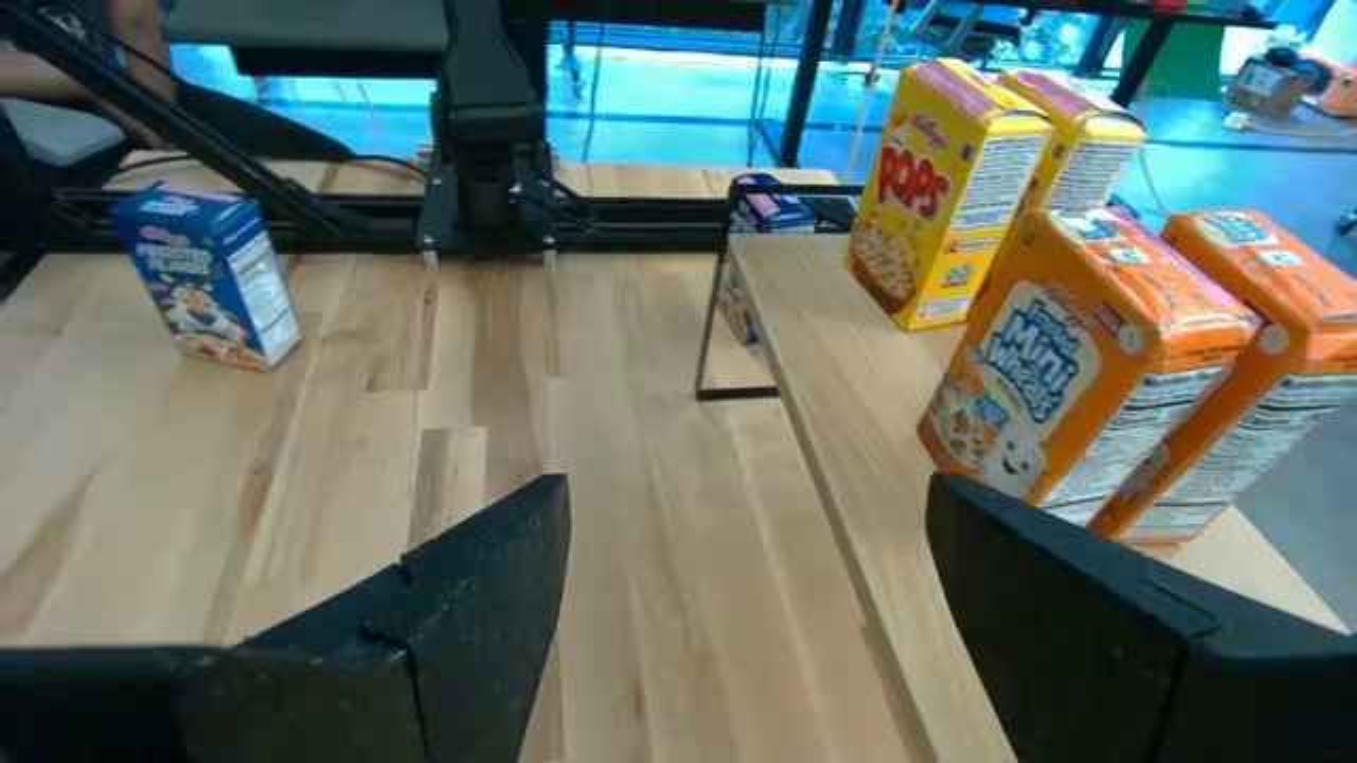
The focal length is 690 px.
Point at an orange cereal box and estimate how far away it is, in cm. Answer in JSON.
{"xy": [1105, 335], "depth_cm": 22.4}
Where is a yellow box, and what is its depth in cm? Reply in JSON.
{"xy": [1099, 134], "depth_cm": 32.1}
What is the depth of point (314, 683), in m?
0.05
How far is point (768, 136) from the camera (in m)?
2.90
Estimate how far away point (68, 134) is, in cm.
82.8
